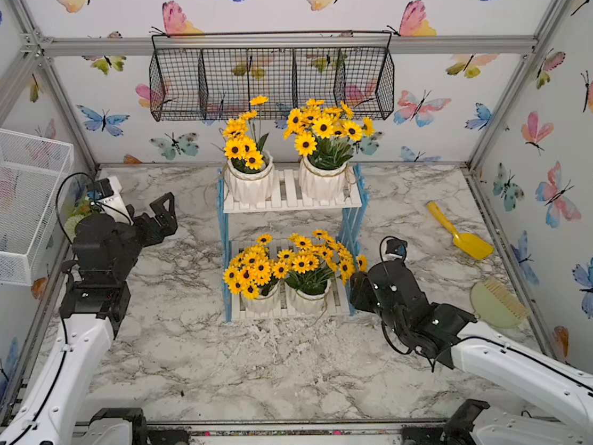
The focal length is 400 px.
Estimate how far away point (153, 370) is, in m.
0.851
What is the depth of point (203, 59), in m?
0.960
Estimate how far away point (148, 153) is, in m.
1.249
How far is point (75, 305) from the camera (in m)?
0.567
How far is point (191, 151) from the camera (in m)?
1.234
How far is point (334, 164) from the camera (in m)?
0.752
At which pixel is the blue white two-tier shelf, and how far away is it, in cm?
(287, 253), 82.6 cm
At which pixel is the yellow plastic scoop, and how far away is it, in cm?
(468, 241), 105.8 cm
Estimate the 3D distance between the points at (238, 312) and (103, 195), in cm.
42.1
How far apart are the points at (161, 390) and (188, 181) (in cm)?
58.2
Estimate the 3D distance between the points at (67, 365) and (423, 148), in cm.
109.9
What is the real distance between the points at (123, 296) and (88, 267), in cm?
6.6
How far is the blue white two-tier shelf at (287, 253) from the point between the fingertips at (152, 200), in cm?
29.3
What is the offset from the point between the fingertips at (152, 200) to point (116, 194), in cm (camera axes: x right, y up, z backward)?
-3.0, 0.8, 10.6
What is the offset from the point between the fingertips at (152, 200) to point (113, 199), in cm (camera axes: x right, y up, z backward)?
-3.7, 0.1, 10.6
